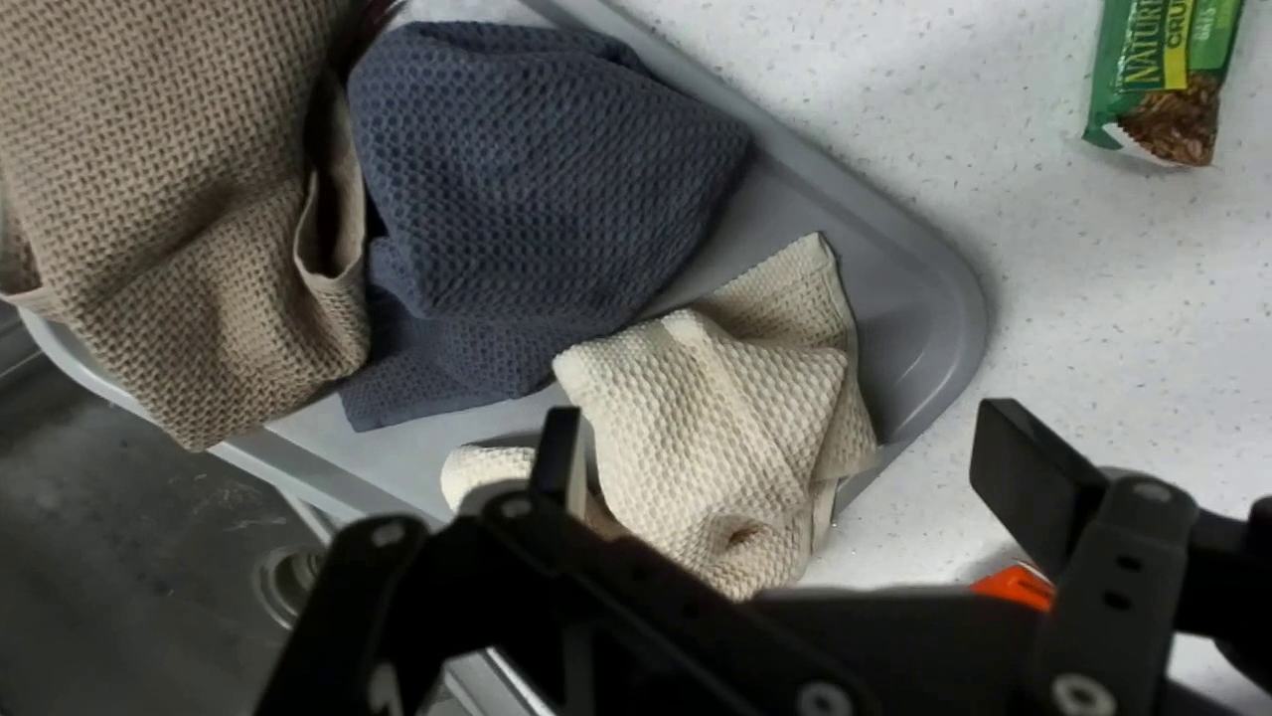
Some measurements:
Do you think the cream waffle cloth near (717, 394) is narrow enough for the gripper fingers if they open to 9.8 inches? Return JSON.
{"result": true}
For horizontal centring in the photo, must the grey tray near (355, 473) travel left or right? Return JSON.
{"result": "right"}
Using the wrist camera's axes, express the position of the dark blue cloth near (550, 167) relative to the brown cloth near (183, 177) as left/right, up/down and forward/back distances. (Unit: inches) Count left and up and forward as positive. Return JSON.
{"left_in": -5.5, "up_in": 0.1, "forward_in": -0.3}
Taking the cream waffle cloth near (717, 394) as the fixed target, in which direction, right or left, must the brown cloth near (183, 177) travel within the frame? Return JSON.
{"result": "right"}
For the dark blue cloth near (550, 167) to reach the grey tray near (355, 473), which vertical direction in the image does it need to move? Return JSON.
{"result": "down"}
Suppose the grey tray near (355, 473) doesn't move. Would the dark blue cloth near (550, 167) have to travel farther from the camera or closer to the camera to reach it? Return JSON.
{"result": "farther"}
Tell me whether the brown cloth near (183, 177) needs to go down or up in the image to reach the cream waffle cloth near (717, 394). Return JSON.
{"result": "down"}
